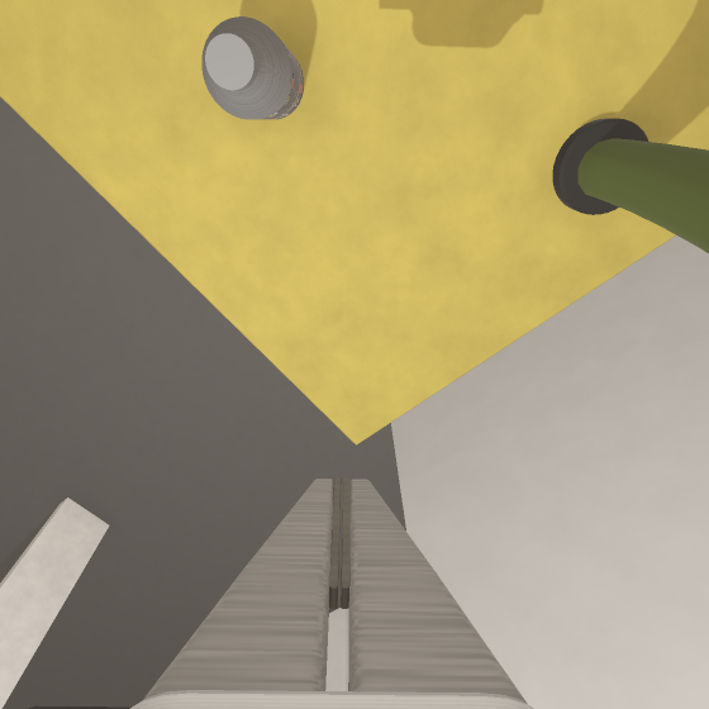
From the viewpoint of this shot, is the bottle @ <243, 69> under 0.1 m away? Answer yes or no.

No.

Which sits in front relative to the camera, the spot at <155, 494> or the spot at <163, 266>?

spot at <163, 266>

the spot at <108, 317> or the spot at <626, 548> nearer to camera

spot at <626, 548>

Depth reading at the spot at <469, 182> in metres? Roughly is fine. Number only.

0.5

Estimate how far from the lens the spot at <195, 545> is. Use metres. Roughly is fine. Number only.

2.0

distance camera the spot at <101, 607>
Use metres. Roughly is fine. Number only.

2.2

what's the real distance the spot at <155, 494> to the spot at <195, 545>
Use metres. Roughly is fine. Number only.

0.3

